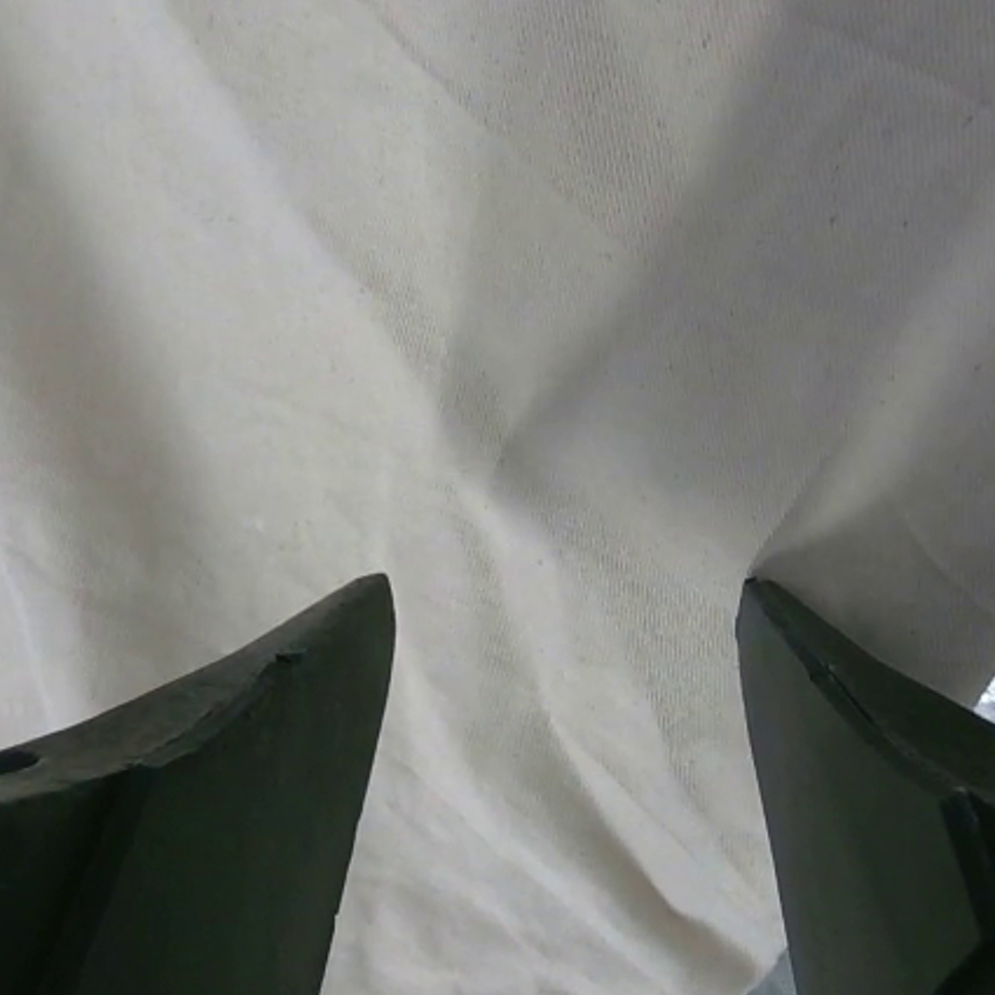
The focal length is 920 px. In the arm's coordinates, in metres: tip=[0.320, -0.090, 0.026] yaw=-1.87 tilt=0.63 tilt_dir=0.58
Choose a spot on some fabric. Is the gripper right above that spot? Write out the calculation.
Fabric: at (565, 282)
Going straight down, the gripper lands at: (610, 559)
Error right in the picture ≈ -0.007 m
Error up in the picture ≈ 0.048 m
Picture right, in the arm's axes = (cos(yaw), sin(yaw)) = (cos(-1.87), sin(-1.87)) = (-0.295, -0.956)
Picture up, in the arm's axes = (-sin(yaw), cos(yaw)) = (0.956, -0.295)
Move = error right × picture right + error up × picture up = -0.007 × (-0.295, -0.956) + 0.048 × (0.956, -0.295) = (0.048, -0.007) m
Target = tip + move = (0.320, -0.090) + (0.048, -0.007) = (0.368, -0.097) m
Length of the move = √(0.048² + (-0.007)²) = 0.049 m
Lined up (within 0.02 m)? 0.049 ≥ 0.02, so no
